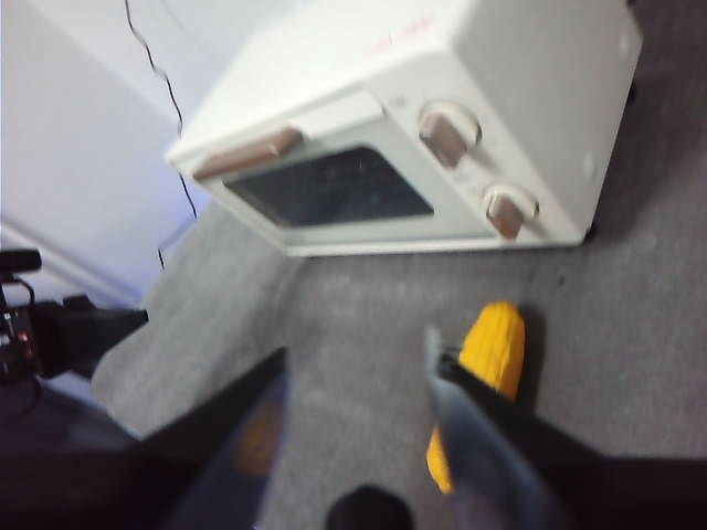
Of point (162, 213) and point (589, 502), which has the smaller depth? point (589, 502)
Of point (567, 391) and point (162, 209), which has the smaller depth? point (567, 391)
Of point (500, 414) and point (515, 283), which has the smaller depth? point (500, 414)
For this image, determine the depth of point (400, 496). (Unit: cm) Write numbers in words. thirty-five centimetres
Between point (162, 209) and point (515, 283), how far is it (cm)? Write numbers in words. one hundred sixteen centimetres
